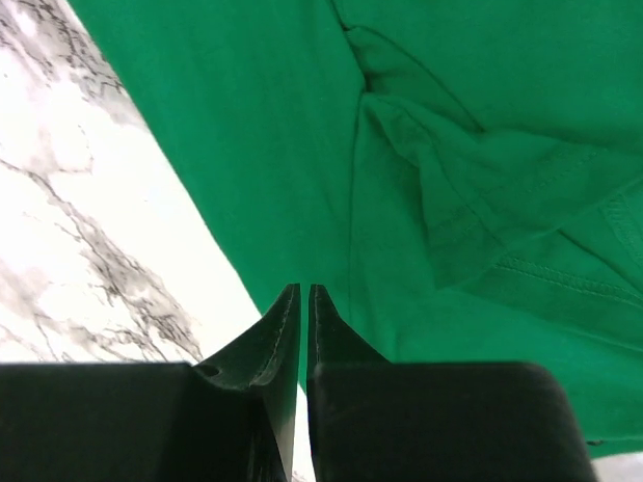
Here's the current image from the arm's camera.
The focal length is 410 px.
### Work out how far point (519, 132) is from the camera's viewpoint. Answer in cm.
Somewhere near 14.4 centimeters.

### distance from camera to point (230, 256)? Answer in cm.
Somewhere near 19.5 centimeters.

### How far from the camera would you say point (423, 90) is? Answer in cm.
It's roughly 14.5 centimeters from the lens.

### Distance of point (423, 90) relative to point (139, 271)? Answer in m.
Best guess: 0.166 meters.

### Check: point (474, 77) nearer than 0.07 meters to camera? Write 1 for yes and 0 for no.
0

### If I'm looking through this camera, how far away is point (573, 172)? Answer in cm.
Estimated at 14.6 centimeters.

